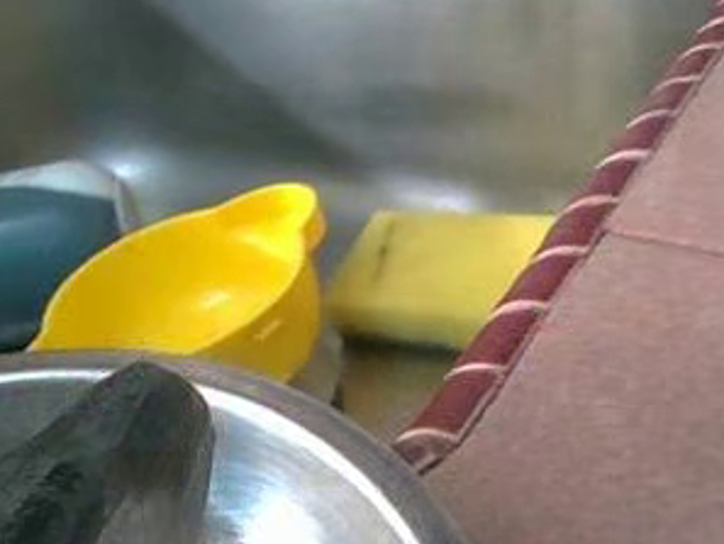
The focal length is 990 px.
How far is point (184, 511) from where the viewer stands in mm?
93

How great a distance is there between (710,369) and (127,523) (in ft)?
0.382

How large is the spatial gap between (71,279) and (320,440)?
0.297 m

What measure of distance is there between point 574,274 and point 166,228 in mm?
260

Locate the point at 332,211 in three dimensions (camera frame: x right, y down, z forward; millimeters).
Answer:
(-14, -30, 495)

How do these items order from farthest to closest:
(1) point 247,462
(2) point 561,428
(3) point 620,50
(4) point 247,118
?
(4) point 247,118 → (3) point 620,50 → (2) point 561,428 → (1) point 247,462

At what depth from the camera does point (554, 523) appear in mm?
144

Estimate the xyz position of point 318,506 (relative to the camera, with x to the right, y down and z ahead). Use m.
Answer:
(-0.006, 0.032, 0.132)

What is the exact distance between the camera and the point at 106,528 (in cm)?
7.4

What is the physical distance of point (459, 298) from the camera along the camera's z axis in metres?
0.405

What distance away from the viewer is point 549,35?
0.384 meters

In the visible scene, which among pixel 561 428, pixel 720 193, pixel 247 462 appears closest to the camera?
pixel 247 462

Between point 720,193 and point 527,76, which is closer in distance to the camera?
point 720,193

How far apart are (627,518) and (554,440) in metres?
0.020

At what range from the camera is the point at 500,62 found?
16.02 inches

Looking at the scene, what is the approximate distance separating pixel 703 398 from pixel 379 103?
0.318 meters

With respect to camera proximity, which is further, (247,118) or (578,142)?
(247,118)

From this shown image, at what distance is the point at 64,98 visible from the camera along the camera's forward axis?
53.0 centimetres

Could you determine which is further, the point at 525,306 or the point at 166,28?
the point at 166,28

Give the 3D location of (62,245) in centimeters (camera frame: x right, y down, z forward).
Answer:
(-12.7, -1.1, 43.4)

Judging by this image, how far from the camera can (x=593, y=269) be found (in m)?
0.194

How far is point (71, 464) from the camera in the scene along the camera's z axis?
0.253 ft

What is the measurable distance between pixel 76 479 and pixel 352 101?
40.2cm
